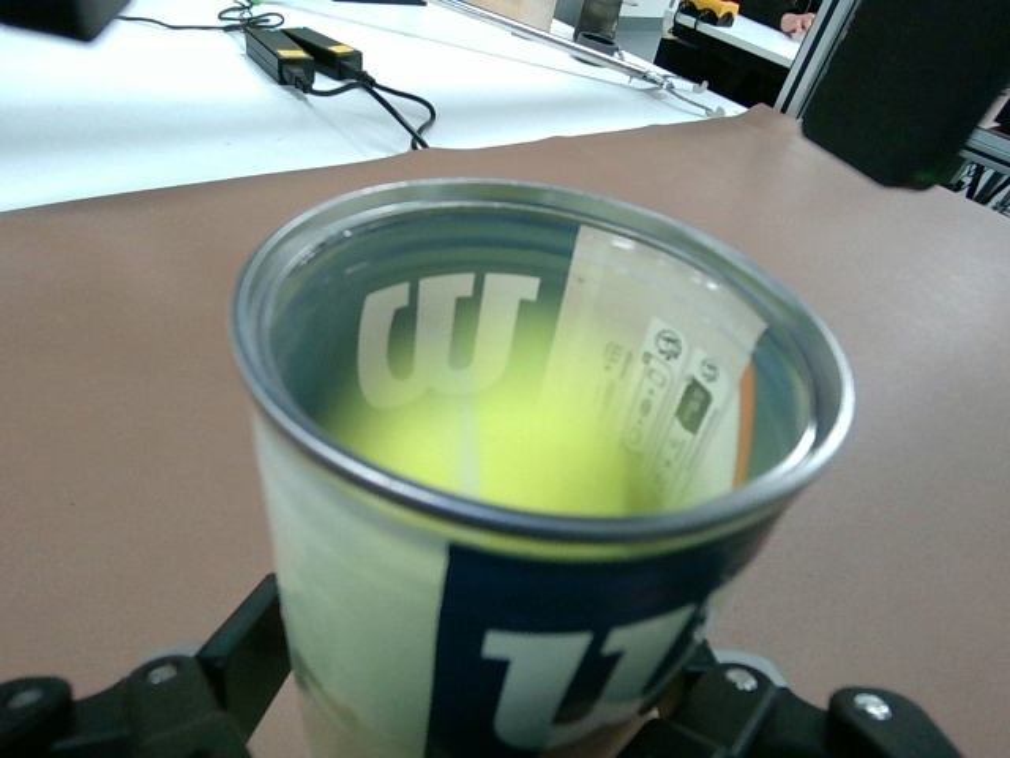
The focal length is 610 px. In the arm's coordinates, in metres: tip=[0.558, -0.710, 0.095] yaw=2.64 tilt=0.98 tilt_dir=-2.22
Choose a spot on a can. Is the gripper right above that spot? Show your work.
Can: at (537, 474)
Spot straight below the gripper: (431, 745)
Offset right in the image ≈ 0.011 m
Offset up in the image ≈ 0.023 m
Image right, in the arm's axes = (cos(yaw), sin(yaw)) = (cos(2.64), sin(2.64)) = (-0.877, 0.481)
Image up, in the arm's axes = (-sin(yaw), cos(yaw)) = (-0.481, -0.877)
Move = offset right * image right + offset up * image up = 0.011 * (-0.877, 0.481) + 0.023 * (-0.481, -0.877) = (-0.021, -0.015) m
New position = tip + move = (0.558, -0.710) + (-0.021, -0.015) = (0.537, -0.725) m
Distance to move = sqrt((-0.021)^2 + (-0.015)^2) = 0.026 m
Lined up (within 0.02 m)? 0.026 >= 0.02, so no
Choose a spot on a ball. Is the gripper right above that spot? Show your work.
Ball: at (490, 450)
Spot straight below the gripper: (431, 745)
Offset right in the image ≈ -0.002 m
Offset up in the image ≈ 0.026 m
Image right, in the arm's axes = (cos(yaw), sin(yaw)) = (cos(2.64), sin(2.64)) = (-0.877, 0.481)
Image up, in the arm's axes = (-sin(yaw), cos(yaw)) = (-0.481, -0.877)
Move = offset right * image right + offset up * image up = -0.002 * (-0.877, 0.481) + 0.026 * (-0.481, -0.877) = (-0.011, -0.024) m
New position = tip + move = (0.558, -0.710) + (-0.011, -0.024) = (0.547, -0.734) m
Distance to move = sqrt((-0.011)^2 + (-0.024)^2) = 0.026 m
Lined up (within 0.02 m)? 0.026 >= 0.02, so no
